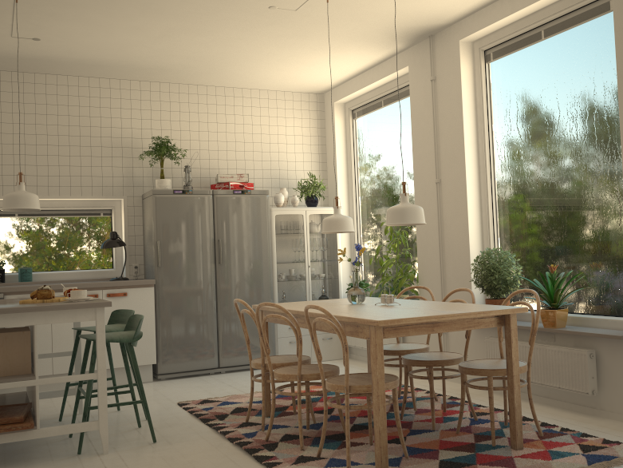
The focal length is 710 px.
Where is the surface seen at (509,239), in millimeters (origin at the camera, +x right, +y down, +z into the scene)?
(1517, 46, 5351)

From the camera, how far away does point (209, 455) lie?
13.0 ft

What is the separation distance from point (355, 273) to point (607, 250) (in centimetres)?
163

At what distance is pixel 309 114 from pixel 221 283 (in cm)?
223

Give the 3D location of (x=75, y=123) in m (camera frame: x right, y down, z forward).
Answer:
(-2.25, -1.05, 6.87)

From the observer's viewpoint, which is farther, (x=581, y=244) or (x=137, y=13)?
(x=137, y=13)

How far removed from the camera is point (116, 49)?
6.07 metres

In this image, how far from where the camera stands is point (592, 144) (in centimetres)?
456

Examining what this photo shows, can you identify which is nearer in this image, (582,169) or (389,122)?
(582,169)

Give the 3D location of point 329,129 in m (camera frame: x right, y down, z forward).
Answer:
(0.20, -1.16, 7.84)

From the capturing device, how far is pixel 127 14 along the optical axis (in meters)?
5.25

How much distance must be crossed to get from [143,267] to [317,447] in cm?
365

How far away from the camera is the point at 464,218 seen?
5.58 metres

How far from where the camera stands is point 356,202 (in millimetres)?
7652

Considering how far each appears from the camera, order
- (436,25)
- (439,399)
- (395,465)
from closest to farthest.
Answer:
1. (395,465)
2. (439,399)
3. (436,25)

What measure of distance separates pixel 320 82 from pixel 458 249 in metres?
2.68

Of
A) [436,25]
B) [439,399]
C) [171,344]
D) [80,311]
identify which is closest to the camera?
[80,311]

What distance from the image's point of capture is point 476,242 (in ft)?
18.2

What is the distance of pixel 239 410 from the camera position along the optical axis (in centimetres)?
503

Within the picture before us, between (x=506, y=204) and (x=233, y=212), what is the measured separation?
2732mm

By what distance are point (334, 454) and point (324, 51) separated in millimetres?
3782

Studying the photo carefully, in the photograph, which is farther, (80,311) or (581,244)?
(581,244)

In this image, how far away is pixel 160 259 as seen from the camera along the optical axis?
6.61 meters
